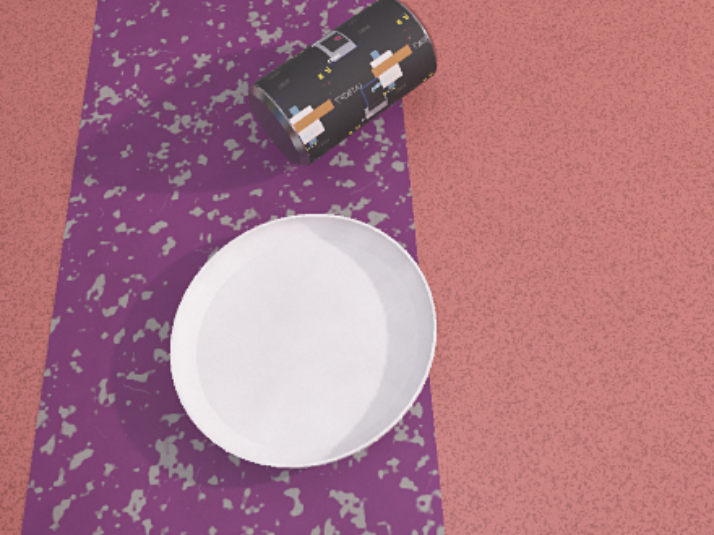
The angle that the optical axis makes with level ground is 63°.
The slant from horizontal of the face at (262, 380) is 0°.
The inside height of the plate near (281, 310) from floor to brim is 0.5 inches.
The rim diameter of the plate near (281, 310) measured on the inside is 6.3 inches.
